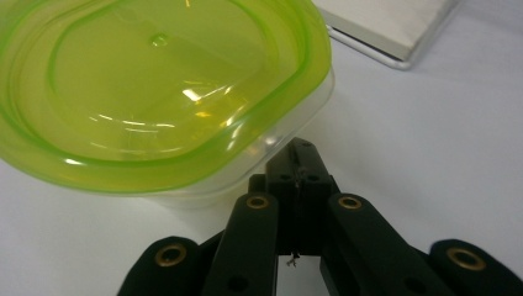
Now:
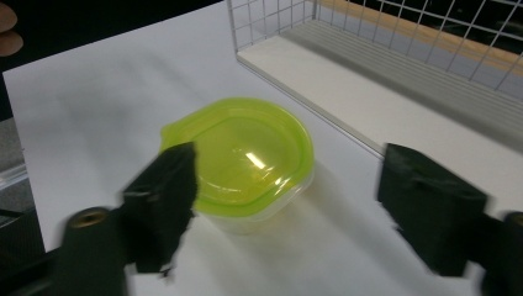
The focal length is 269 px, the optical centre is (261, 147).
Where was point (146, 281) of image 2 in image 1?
out of view
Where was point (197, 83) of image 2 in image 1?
out of view
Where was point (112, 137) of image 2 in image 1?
out of view
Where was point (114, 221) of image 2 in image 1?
on the gripper
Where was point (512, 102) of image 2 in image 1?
out of view
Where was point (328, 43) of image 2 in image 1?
out of view
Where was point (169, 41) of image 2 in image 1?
out of view
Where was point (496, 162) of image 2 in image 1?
out of view
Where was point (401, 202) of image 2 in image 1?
on the gripper
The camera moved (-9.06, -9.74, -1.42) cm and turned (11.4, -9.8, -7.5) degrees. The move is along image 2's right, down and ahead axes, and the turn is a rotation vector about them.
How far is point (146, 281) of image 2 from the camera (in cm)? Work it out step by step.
In image 1: out of view, so can't triangulate
Depth ≈ 18.8 cm
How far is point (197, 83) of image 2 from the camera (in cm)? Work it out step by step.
In image 1: out of view, so can't triangulate
Depth ≈ 35.0 cm
